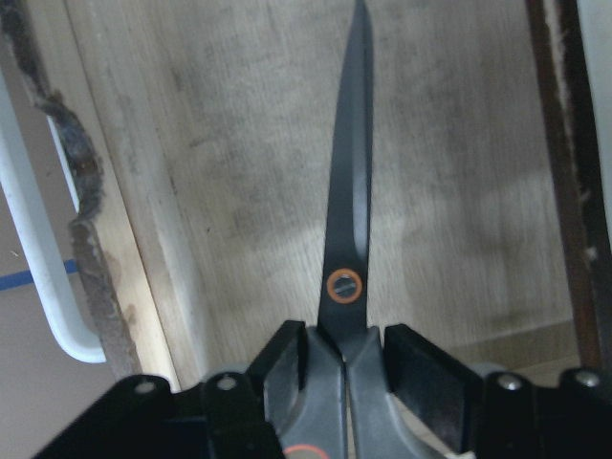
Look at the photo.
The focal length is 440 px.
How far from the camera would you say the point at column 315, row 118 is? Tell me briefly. 21.3 cm from the camera.
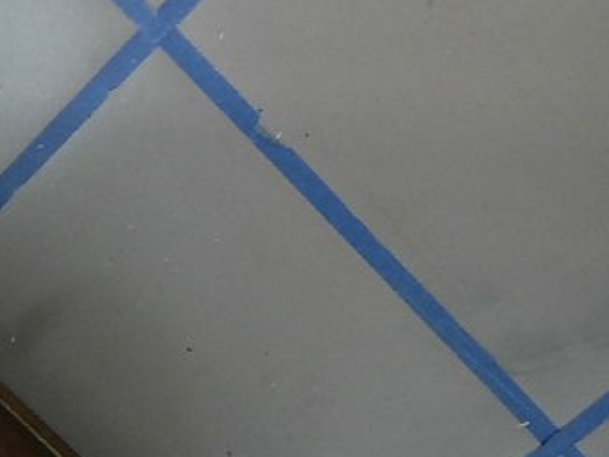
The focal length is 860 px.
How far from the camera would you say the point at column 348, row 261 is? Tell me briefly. 36.1 cm from the camera.
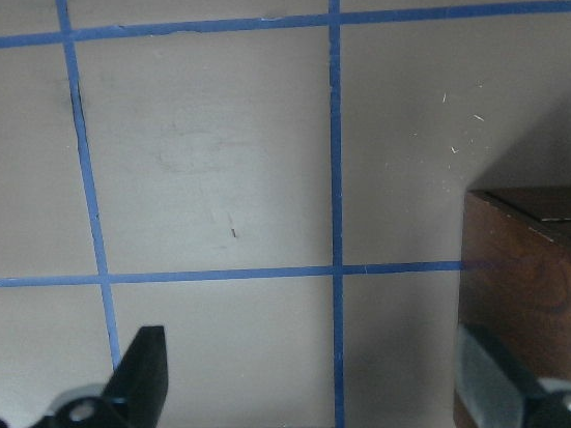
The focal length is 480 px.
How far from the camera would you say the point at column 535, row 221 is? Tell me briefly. 36.4 cm from the camera.
